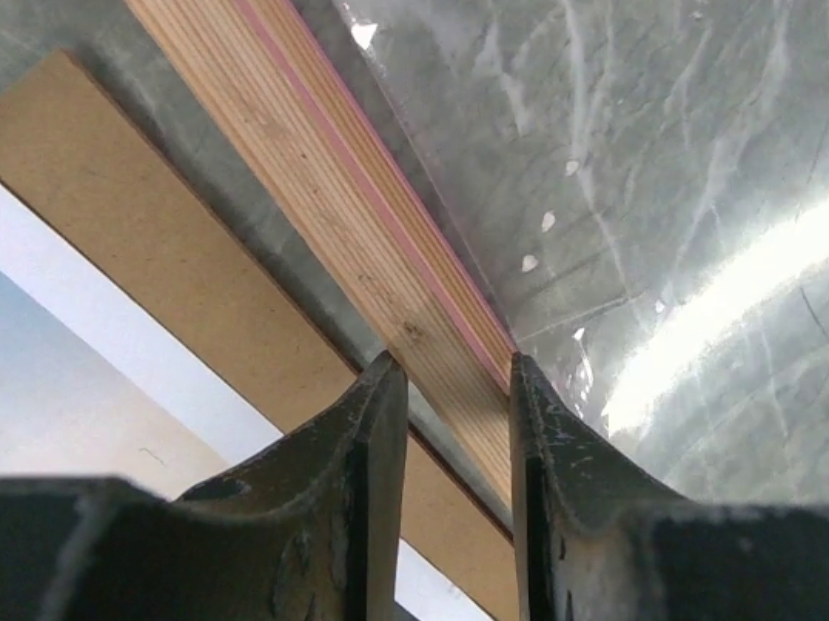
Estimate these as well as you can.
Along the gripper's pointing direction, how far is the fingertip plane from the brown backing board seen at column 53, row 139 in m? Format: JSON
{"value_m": 0.022}
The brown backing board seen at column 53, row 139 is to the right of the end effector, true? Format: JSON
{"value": false}
